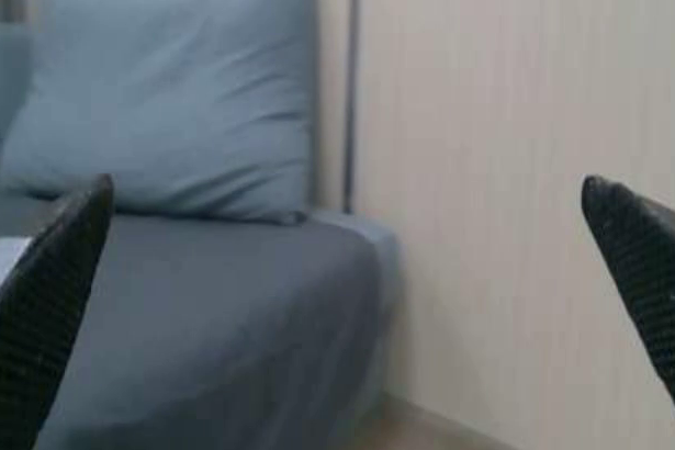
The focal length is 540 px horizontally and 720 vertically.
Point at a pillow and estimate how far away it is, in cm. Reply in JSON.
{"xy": [171, 92], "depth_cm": 103.8}
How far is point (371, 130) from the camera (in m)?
1.063
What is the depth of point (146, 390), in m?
0.520
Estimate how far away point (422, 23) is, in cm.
97.3
